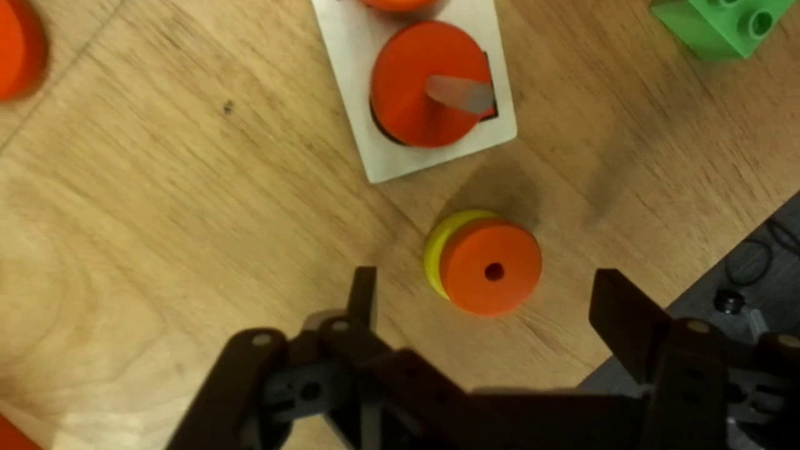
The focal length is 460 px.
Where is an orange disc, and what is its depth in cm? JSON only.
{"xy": [492, 254], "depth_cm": 15.8}
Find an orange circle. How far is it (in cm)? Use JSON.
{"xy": [432, 49], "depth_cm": 13.2}
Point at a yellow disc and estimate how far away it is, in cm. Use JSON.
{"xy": [462, 217], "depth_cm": 16.7}
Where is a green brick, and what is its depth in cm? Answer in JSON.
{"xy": [723, 27], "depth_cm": 14.6}
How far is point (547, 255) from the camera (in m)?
0.186
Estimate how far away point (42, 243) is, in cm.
15.3
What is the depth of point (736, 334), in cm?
133.5
